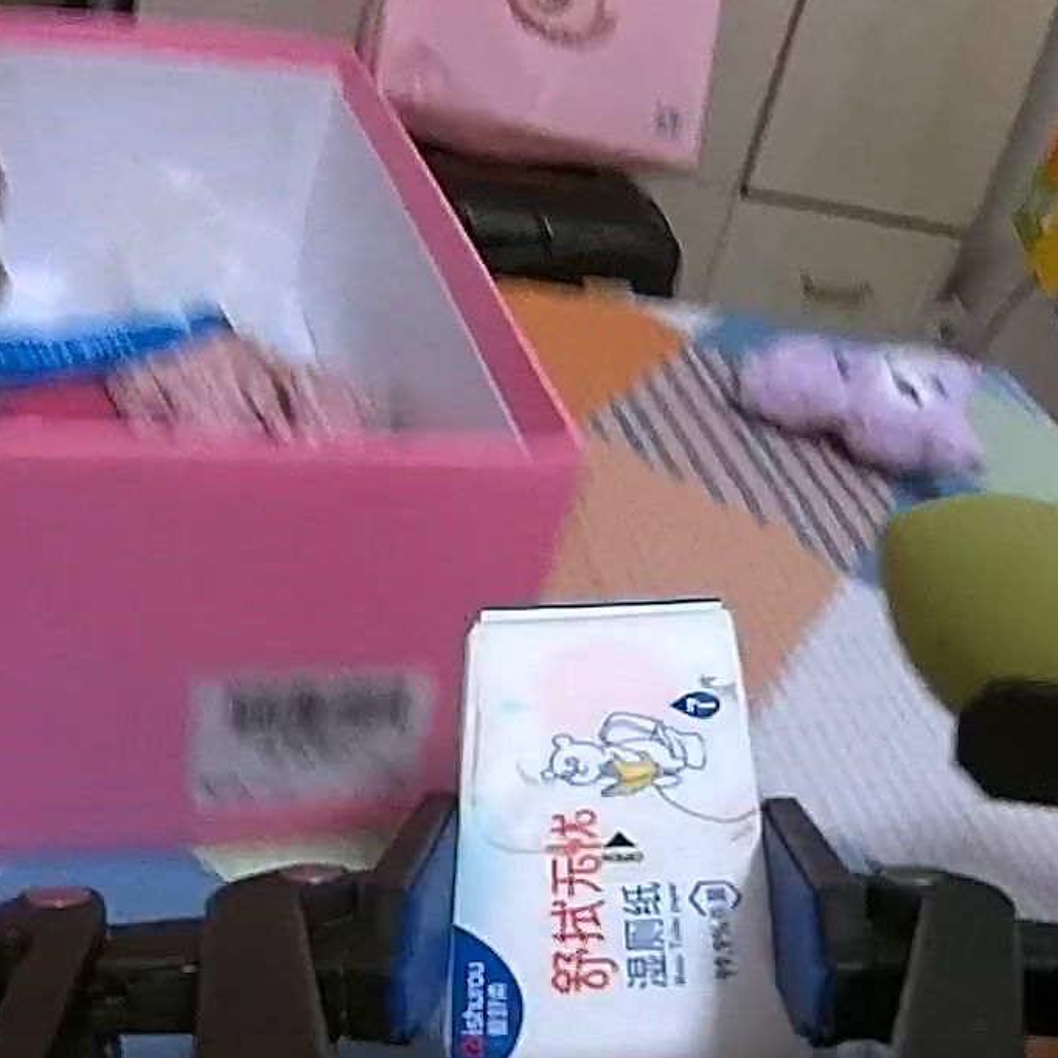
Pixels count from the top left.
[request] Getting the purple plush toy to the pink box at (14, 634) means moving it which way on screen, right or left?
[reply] left
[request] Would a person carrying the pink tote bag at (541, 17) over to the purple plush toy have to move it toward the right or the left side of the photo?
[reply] right
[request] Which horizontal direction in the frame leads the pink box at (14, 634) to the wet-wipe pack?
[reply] right
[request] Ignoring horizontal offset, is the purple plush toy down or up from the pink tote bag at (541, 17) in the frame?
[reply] down
